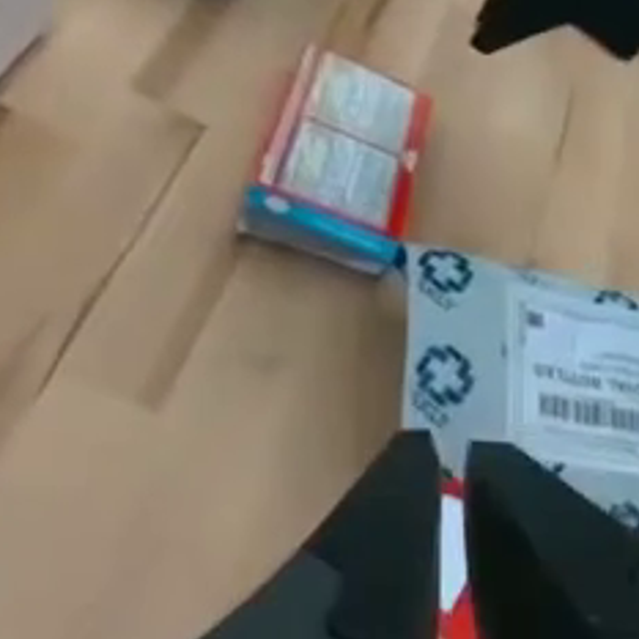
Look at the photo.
Tell me how wide the small red-white box at (330,187) is. (Unit: centimeters) Leave out the unit.
7.4

Depth estimate for the small red-white box at (330,187), please. (Unit: centimeters) Leave out the unit.
42.8

